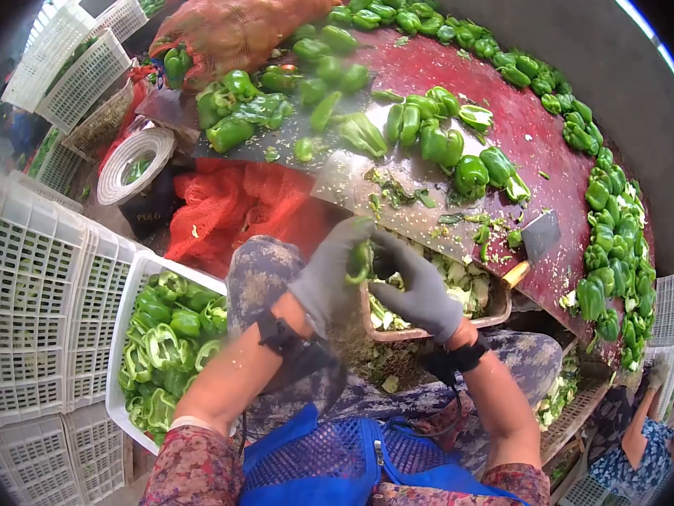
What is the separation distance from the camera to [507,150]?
0.552 metres

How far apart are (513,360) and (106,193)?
1.098 m

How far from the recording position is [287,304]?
295 mm

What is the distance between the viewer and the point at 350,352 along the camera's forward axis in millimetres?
714

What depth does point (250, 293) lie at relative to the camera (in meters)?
0.321

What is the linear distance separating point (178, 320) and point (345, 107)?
64.5 cm

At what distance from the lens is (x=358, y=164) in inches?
21.30

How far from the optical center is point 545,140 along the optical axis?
57.0 centimetres

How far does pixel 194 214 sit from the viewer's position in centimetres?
62.9

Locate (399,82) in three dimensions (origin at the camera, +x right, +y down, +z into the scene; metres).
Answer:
(0.178, -0.484, 0.606)

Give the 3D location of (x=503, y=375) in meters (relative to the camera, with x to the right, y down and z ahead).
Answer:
(0.219, 0.156, 0.260)

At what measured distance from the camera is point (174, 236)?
0.649 meters

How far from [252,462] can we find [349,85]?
0.774 m

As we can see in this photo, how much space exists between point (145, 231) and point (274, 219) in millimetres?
596

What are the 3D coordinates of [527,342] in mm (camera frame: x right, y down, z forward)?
(342, 154, 351)

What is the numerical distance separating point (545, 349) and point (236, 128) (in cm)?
77.9

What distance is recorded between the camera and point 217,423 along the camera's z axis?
0.237 metres

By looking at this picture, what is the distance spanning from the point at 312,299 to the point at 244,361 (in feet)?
0.358
